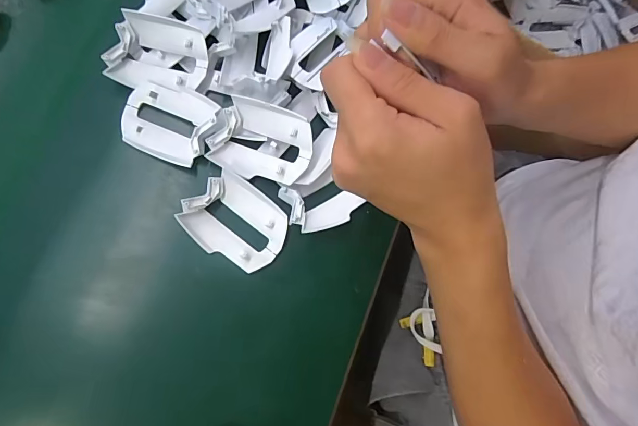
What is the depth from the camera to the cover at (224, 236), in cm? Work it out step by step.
Opposite edges: (185, 199), (269, 264)
Real span across the view ≈ 8.4 cm
Span in the image = sqrt((269 - 185)^2 + (264 - 199)^2) = 106 px
Focal length ≈ 410 px
Depth = focal length * real span / span in the image = 410 * 8.4 / 106 = 32.5 cm
